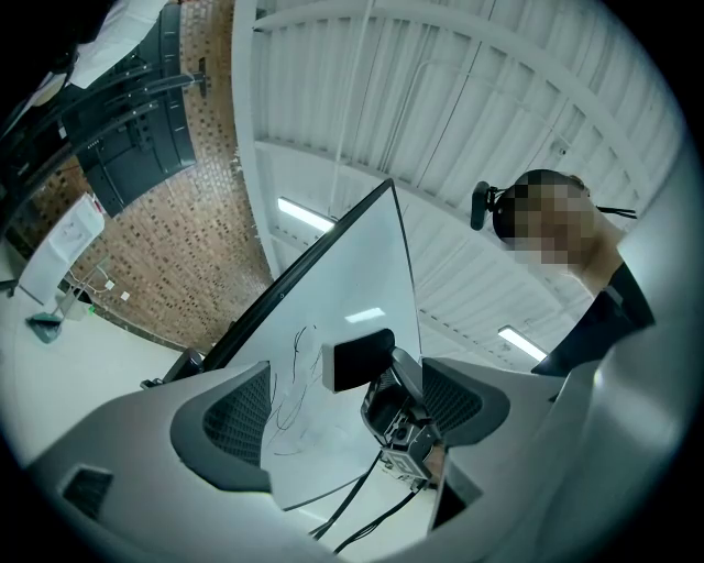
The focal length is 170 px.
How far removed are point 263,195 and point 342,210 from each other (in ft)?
4.54

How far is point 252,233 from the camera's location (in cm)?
257.8

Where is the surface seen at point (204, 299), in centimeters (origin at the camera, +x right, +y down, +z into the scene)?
(-238.0, 33.1, 218.7)

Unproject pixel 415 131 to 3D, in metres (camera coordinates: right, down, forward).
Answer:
(0.557, -1.264, 1.076)

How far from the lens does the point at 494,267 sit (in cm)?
152.5

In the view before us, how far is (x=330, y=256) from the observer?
26.3 centimetres

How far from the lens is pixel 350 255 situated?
0.31 metres

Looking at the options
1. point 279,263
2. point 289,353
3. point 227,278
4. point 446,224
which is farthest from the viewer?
point 279,263

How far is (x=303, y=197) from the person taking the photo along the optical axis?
7.014 feet

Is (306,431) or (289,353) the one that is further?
(306,431)

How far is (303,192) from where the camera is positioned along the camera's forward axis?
2081 millimetres

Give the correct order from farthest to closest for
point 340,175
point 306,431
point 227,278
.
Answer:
point 227,278
point 340,175
point 306,431

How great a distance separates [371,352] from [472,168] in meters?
1.70

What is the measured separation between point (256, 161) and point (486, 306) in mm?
3770

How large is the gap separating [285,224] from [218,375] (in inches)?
128.03

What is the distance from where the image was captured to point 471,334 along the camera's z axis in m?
2.46

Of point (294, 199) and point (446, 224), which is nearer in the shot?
point (446, 224)

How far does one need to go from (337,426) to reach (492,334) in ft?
10.22

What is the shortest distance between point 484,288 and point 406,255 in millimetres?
1922

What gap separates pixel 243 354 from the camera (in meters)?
0.16

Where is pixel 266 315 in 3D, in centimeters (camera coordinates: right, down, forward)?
(-9.8, 4.2, 18.1)

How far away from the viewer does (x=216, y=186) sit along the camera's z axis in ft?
5.01

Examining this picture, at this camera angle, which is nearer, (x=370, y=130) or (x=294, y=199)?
(x=370, y=130)
